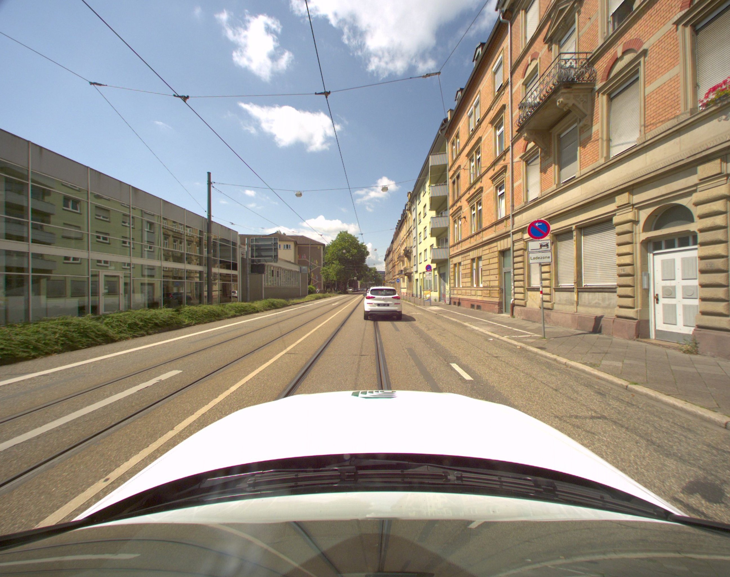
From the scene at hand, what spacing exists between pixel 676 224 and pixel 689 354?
301 cm

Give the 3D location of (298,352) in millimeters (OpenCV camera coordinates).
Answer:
(-1691, 1530, 6490)

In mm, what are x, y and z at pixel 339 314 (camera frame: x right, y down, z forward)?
(-1769, 1584, 15977)

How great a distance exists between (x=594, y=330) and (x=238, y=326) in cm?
1267

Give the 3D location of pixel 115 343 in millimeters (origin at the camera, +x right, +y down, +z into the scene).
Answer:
(-7431, 1623, 7967)

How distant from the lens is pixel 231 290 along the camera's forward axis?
1008 inches

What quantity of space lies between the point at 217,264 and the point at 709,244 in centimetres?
3046

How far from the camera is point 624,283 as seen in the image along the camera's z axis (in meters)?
7.39

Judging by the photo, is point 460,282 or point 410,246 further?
point 410,246

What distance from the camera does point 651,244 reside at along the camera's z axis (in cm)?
703

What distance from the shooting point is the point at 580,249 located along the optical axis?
919 cm

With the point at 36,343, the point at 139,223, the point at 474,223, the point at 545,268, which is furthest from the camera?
the point at 139,223

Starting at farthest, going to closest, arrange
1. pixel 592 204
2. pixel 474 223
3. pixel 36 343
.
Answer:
1. pixel 474 223
2. pixel 592 204
3. pixel 36 343

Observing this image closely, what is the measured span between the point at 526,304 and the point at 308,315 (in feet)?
35.9

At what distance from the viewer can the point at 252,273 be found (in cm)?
2852

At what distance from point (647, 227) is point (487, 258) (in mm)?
9030

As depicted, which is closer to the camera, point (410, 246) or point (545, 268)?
point (545, 268)

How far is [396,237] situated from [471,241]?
52.9 meters

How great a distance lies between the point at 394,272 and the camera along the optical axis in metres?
74.1

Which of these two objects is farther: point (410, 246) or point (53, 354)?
point (410, 246)

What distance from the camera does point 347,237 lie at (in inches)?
2914

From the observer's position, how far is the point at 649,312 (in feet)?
23.1

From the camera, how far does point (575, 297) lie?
9.32 metres
